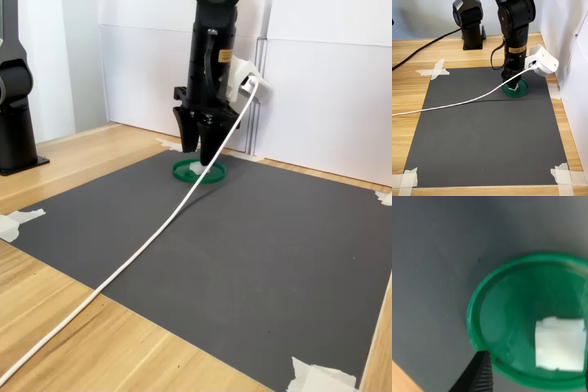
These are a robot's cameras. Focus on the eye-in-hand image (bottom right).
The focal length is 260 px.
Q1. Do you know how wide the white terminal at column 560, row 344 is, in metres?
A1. 0.028 metres

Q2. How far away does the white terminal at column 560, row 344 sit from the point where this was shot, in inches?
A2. 5.6 inches

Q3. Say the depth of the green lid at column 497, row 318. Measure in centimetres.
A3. 14.4 centimetres

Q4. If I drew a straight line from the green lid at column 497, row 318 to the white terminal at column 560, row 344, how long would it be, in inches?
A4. 1.5 inches

